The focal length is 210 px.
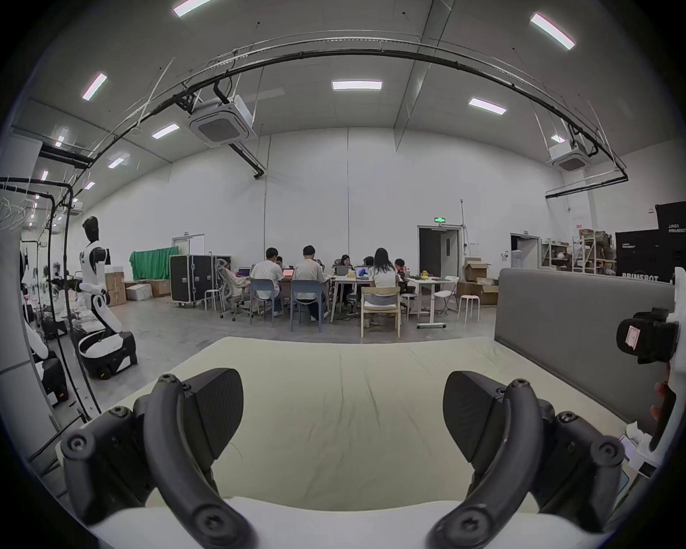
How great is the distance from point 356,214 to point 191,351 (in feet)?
17.616

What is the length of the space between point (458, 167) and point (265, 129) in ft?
21.794

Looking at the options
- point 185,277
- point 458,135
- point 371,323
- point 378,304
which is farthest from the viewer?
point 458,135

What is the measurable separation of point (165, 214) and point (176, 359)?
7.703 m

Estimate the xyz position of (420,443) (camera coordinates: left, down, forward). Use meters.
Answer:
(-0.237, 0.522, 0.478)

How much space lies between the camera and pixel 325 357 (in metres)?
1.162

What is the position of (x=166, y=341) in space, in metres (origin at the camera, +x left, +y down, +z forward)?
(2.542, 0.958, 2.212)

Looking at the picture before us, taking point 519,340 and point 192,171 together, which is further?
point 192,171

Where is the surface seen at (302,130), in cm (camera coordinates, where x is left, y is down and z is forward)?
(137.5, -488.6, 595.7)

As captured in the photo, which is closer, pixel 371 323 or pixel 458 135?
pixel 371 323

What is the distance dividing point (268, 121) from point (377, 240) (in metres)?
5.222

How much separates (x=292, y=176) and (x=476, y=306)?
6.442 m

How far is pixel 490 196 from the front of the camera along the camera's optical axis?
587.8 centimetres

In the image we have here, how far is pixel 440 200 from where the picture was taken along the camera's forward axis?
19.545ft

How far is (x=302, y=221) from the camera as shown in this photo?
613.2 cm

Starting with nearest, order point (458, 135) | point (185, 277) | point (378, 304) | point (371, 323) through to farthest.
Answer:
point (378, 304)
point (371, 323)
point (185, 277)
point (458, 135)

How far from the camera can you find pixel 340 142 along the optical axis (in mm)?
5944

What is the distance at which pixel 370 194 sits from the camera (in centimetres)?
601.9

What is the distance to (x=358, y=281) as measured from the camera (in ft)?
11.387

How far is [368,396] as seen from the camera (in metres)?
0.765

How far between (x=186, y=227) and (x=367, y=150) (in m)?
6.950

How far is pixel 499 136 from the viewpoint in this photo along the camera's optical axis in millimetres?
5018
